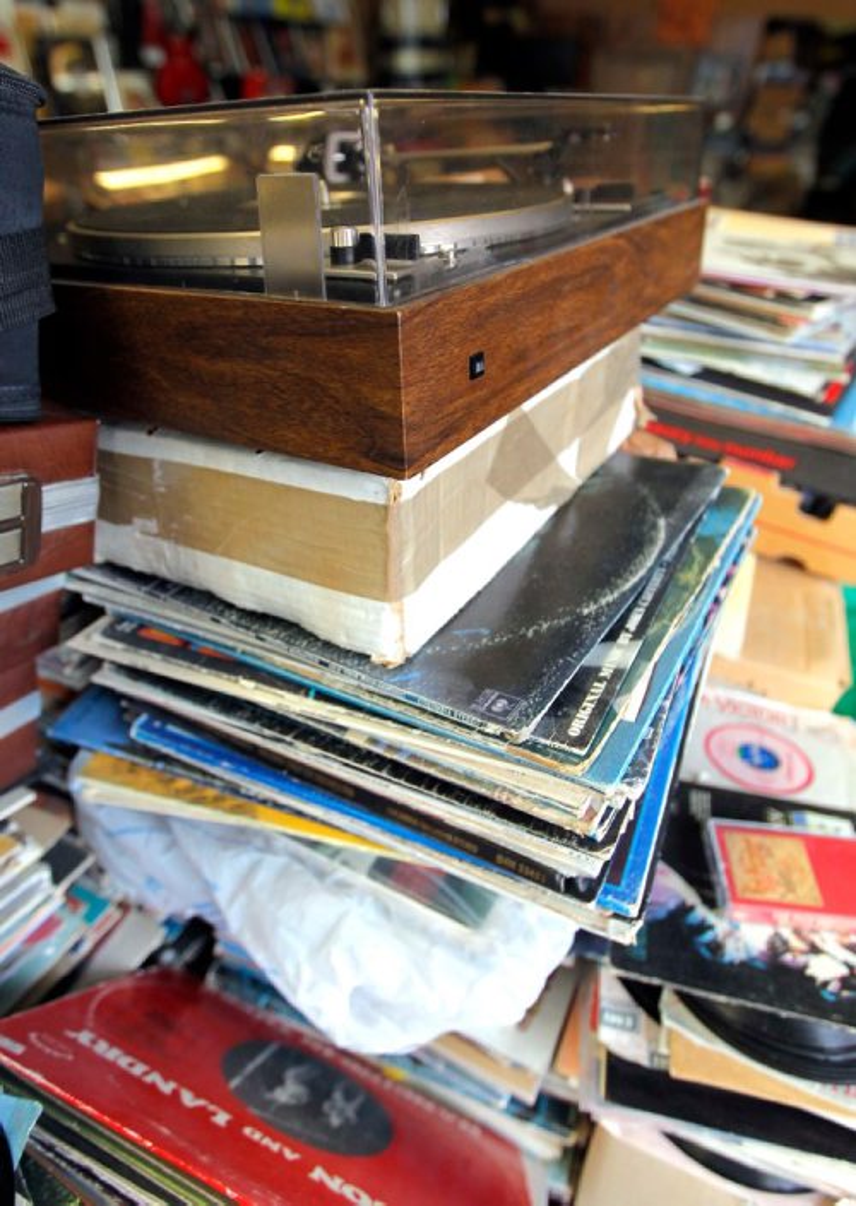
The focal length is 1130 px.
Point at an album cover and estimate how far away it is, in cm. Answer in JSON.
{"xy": [642, 630], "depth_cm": 77.7}
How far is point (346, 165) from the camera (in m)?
0.769
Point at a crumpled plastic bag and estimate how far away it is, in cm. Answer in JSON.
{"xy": [334, 931], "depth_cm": 83.4}
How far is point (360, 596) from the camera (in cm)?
69.6
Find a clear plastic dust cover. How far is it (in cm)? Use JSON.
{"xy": [355, 190], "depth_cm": 71.5}
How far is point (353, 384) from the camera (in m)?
0.620
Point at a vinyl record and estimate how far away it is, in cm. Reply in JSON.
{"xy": [735, 1169], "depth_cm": 83.1}
